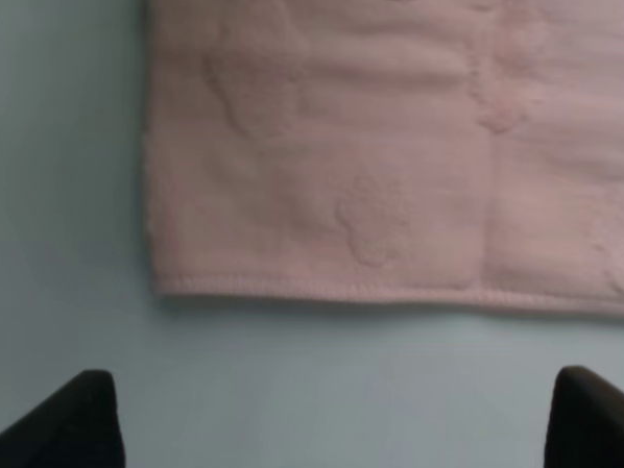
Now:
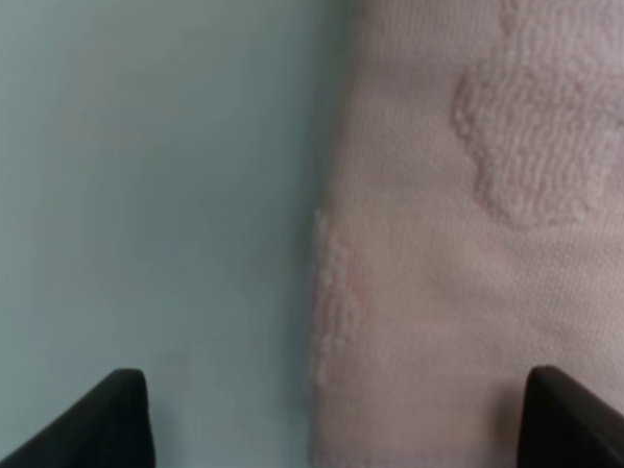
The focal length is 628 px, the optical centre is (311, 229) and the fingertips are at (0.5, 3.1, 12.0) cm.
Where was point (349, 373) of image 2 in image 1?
[165, 221]
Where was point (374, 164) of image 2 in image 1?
[168, 106]
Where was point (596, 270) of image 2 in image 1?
[298, 160]
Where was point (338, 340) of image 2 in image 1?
[158, 204]
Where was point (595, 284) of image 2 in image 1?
[298, 168]
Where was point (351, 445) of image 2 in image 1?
[170, 268]
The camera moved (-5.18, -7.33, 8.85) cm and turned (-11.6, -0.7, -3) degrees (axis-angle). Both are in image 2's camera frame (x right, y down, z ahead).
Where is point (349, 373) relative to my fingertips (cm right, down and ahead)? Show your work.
In image 1: (165, 221)
Lens distortion: small
Without the rotation = (165, 221) rotated by (11.6, 0.7, 3) degrees = (174, 84)
Disparity in y = 84 - 373 = -289 px
Pixels from centre = 84 - 229 = -145 px
Depth = (focal length * move down - pixels from centre * move ahead) / disparity = (628 * (-7.33) - (-145) * 8.85) / (-289) = (-4603.24 - (-1283.25)) / (-289) = -3319.99 / (-289) = 11.5 cm
Right of the camera = (x - centre x) * depth / focal length = (349 - 311) * 11.5 / 628 = 0.7 cm
Down from the camera = (y - centre y) * depth / focal length = (373 - 229) * 11.5 / 628 = 2.6 cm
Offset = (right, down, depth) - fingertips = (0.7, 2.6, 11.5) - (0.5, 3.1, 12.0) = (0.2, -0.5, -0.5) cm
Between the fingers? yes
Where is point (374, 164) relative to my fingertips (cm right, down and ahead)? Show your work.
In image 1: (168, 106)
Lens distortion: small
Without the rotation = (168, 106) rotated by (11.6, 0.7, 3) degrees = (178, -41)
Disparity in y = -41 - 164 = -205 px
Pixels from centre = -41 - 229 = -270 px
Depth = (focal length * move down - pixels from centre * move ahead) / disparity = (628 * (-7.33) - (-270) * 8.85) / (-205) = (-4603.24 - (-2389.5)) / (-205) = -2213.74 / (-205) = 10.8 cm
Right of the camera = (x - centre x) * depth / focal length = (374 - 311) * 10.8 / 628 = 1.1 cm
Down from the camera = (y - centre y) * depth / focal length = (164 - 229) * 10.8 / 628 = -1.1 cm
Offset = (right, down, depth) - fingertips = (1.1, -1.1, 10.8) - (0.5, 3.1, 12.0) = (0.6, -4.2, -1.2) cm
Between the fingers? no
